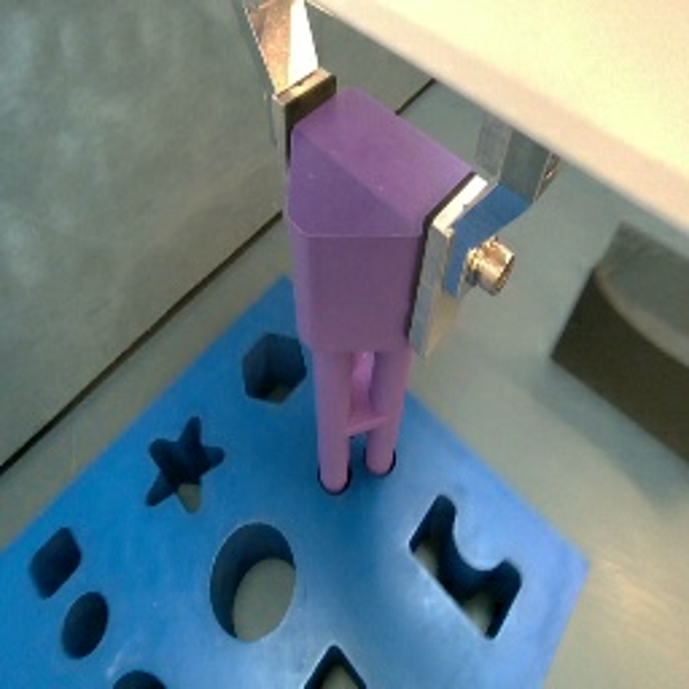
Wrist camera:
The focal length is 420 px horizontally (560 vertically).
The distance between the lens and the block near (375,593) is 7.8 inches.
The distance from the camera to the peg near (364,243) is 4.5 inches.
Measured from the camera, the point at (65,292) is 12.1 inches away.
